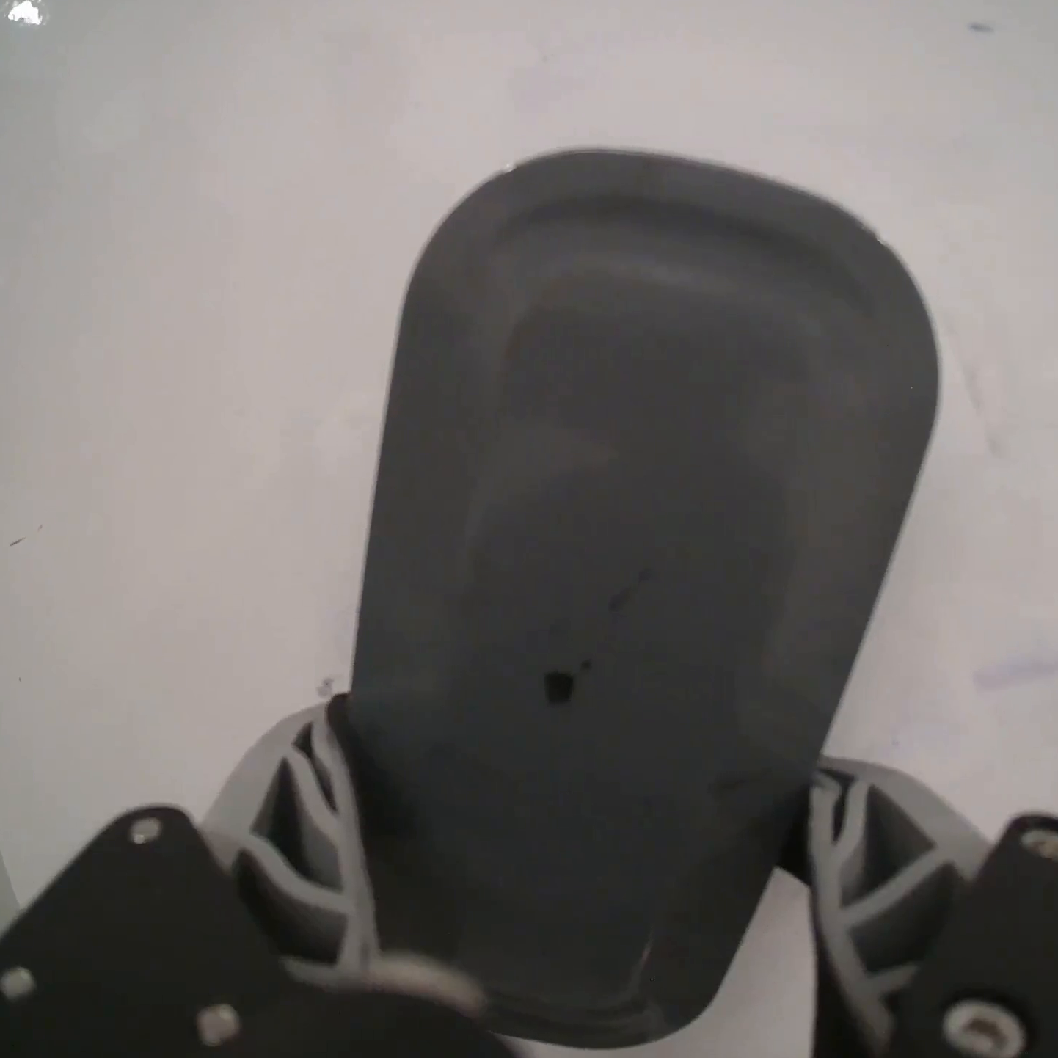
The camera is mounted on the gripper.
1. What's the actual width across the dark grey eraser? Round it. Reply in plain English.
A gripper closing on the dark grey eraser needs an opening of about 7 centimeters.
